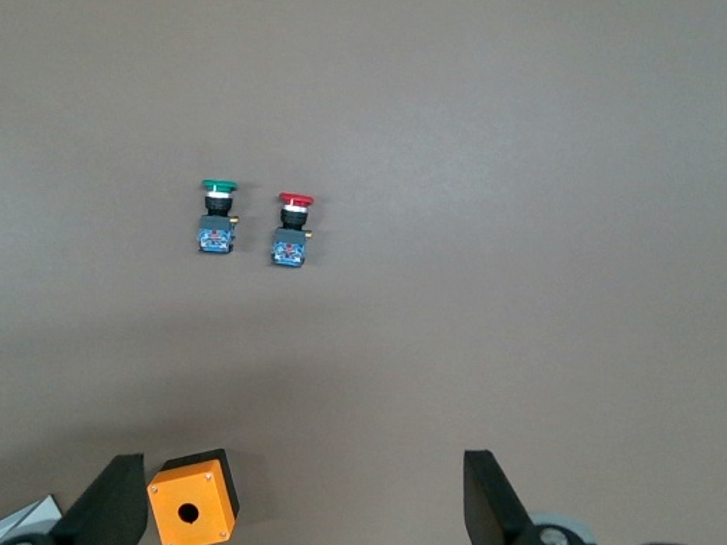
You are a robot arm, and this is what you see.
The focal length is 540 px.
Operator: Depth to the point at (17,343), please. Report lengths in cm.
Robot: Around 60.3 cm.
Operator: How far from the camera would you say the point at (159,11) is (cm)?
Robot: Around 57.9 cm.
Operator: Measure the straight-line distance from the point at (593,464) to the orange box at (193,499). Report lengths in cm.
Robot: Around 45.9 cm.
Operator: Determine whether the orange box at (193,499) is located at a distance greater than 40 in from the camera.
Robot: No.
